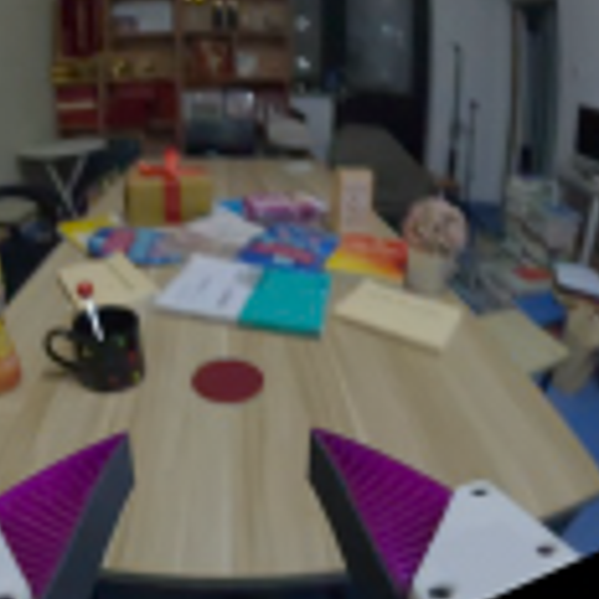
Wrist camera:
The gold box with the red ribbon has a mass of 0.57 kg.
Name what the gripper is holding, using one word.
Nothing
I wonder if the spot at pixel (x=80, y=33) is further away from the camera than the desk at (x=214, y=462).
yes
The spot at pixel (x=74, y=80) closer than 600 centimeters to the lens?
yes
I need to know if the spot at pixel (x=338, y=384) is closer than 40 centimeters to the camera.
no
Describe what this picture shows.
A gripper with purple inner pads is open over a wooden table holding a black mug, a dark red disc, papers, colourful packets and a gift box, with shelves in the background.
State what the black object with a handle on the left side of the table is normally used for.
holding drinks
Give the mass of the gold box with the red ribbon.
0.57 kg
